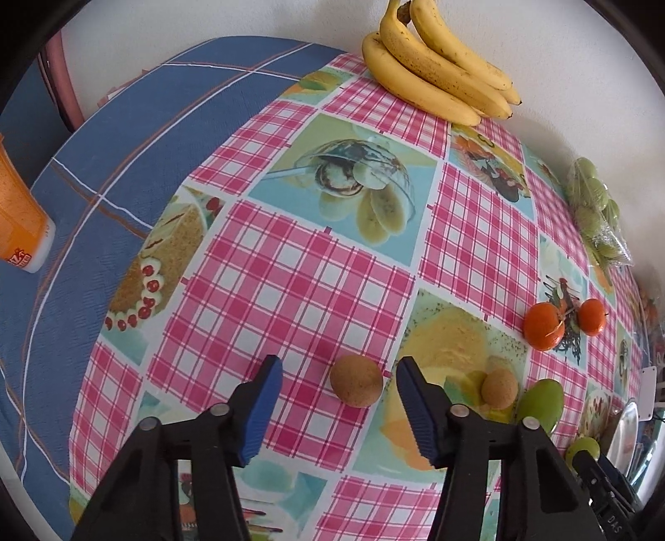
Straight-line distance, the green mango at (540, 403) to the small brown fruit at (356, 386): 0.13 m.
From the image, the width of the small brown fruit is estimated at 0.03 m.
